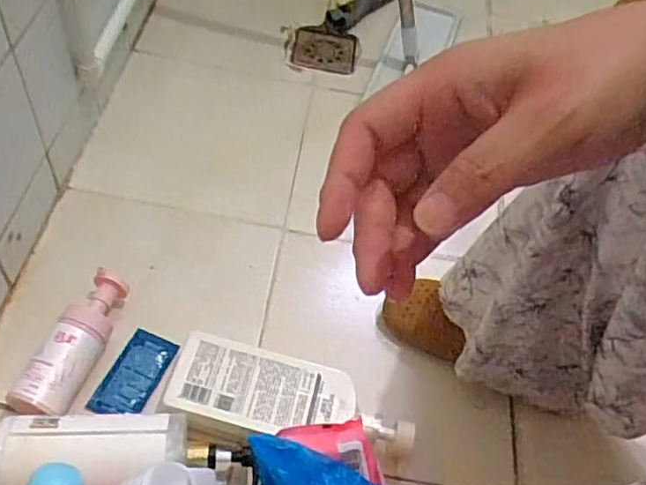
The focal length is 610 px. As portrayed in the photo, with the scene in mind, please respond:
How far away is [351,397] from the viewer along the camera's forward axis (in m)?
0.655

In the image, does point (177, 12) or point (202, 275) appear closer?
point (202, 275)

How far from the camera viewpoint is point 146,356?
0.690 metres

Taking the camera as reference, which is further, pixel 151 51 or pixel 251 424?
pixel 151 51

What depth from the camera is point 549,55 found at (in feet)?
0.726

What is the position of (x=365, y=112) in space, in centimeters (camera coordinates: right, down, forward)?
(1.6, -5.1, 23.9)

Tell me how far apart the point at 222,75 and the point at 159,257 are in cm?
40.2

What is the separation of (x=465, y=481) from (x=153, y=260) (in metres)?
0.457

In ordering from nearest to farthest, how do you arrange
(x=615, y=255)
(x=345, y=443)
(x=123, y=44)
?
(x=615, y=255)
(x=345, y=443)
(x=123, y=44)

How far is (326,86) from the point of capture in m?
1.065

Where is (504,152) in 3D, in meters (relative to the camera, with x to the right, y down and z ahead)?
(0.062, -0.031, 0.213)

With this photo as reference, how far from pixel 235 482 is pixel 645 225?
0.461 meters

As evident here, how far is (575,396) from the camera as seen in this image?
2.268 ft

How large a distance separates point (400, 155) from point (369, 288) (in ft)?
0.184

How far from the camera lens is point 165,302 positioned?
78.4 centimetres

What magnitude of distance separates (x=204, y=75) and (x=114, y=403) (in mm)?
605

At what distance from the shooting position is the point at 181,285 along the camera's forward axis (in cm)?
79.2

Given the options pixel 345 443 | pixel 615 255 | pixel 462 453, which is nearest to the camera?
pixel 615 255

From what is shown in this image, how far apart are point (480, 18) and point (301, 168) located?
605 mm

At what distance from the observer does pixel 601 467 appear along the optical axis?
677 mm

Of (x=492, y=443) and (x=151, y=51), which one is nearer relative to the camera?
(x=492, y=443)

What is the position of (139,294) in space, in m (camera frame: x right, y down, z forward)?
(-0.236, 0.066, 0.773)

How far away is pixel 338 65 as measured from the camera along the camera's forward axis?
1.093 metres
